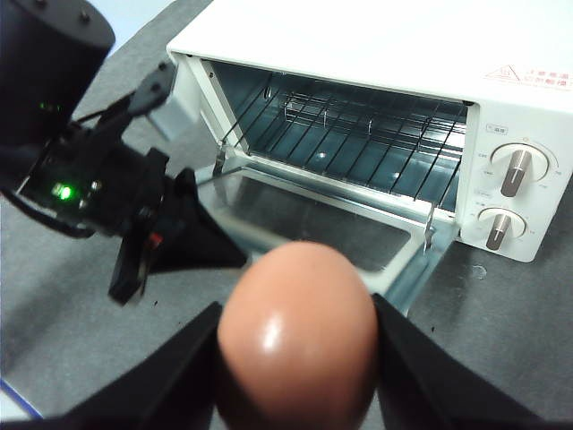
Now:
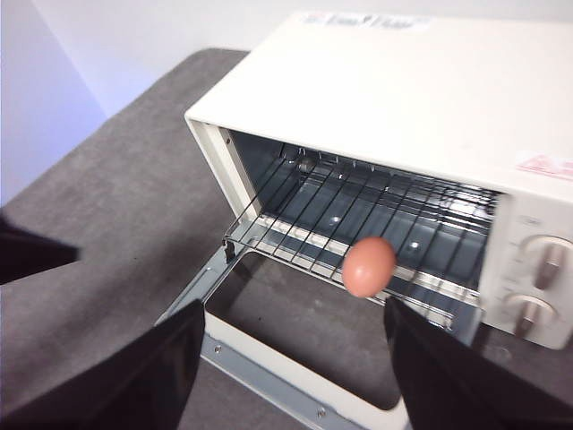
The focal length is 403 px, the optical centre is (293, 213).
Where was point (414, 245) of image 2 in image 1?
[397, 175]
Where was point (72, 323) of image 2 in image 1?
[71, 264]
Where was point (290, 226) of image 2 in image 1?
[280, 163]
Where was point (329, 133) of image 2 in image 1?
[308, 56]
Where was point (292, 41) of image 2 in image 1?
out of view
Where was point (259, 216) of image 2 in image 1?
[246, 154]
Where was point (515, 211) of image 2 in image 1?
[483, 121]
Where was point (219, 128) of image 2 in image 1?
[202, 60]
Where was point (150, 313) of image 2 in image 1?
hidden
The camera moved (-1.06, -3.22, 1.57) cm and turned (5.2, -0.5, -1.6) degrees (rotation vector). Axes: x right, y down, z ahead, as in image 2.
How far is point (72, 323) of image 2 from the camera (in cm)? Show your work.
Same point in image 1: (71, 264)
Lens distortion: small
Without the rotation = (71, 264) rotated by (-5.2, 0.5, 1.6) degrees = (70, 295)
Parallax in y = 295 − 323 = -28 px
Pixels from centre = 295 − 213 = 82 px
Depth = (focal length × move down − pixels from centre × move ahead) ÷ parallax = (403 × (-3.22) − 82 × 1.57) ÷ (-28) = (-1297.66 − 128.74) ÷ (-28) = -1426.4 ÷ (-28) = 50.9 cm
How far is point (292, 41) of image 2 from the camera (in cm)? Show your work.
Same point in image 1: out of view, so can't triangulate
Depth by eye ≈ 43.8 cm
